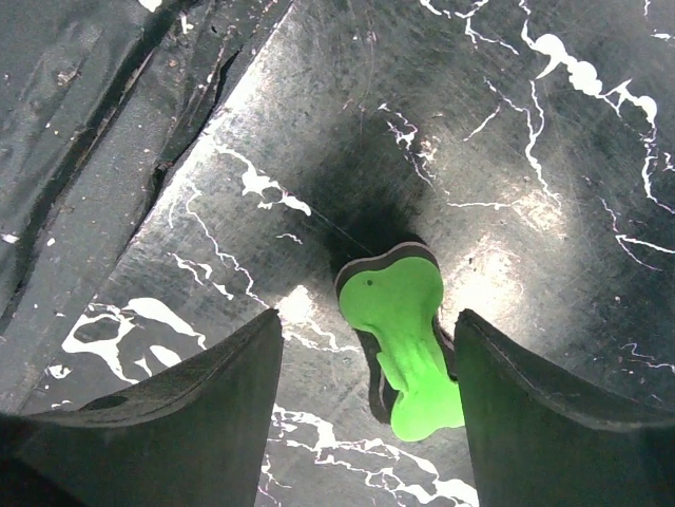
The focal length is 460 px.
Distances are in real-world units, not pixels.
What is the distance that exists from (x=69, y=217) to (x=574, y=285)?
0.624ft

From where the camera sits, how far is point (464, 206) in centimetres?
16.4

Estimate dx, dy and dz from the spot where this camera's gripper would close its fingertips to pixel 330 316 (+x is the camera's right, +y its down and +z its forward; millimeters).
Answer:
(-6, 5, 29)

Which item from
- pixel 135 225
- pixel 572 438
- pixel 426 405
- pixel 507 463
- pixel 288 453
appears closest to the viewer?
pixel 572 438

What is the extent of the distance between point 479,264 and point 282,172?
0.264ft

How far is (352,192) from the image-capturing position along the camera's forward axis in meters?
0.16

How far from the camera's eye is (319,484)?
0.671 ft

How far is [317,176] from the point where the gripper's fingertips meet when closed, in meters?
0.05

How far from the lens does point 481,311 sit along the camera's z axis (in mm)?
177

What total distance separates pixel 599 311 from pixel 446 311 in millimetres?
64

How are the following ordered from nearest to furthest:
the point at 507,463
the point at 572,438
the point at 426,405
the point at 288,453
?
the point at 572,438 → the point at 507,463 → the point at 426,405 → the point at 288,453

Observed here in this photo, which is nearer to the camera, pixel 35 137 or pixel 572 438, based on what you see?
pixel 572 438

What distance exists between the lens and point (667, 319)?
7.04 inches

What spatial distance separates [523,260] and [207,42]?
13.4 centimetres

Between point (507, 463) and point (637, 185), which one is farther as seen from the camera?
point (637, 185)

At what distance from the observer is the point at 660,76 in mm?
149

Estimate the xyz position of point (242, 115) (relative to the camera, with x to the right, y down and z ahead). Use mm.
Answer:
(-31, -46, 155)

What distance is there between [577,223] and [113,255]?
172 millimetres

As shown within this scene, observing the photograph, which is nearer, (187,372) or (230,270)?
(187,372)

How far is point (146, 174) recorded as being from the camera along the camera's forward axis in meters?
0.16

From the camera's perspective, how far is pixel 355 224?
0.17 meters

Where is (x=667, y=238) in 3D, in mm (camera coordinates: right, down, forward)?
(128, -6, 167)

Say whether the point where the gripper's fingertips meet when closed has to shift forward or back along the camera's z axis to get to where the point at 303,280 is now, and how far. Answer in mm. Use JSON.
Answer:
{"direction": "forward", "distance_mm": 24}

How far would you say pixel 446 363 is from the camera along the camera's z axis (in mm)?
147

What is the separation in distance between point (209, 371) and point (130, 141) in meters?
0.10

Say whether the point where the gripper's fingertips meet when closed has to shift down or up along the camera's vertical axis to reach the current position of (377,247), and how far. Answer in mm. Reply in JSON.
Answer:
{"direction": "up", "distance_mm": 21}

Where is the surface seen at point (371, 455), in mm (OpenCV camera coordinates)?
(15, 89, 200)
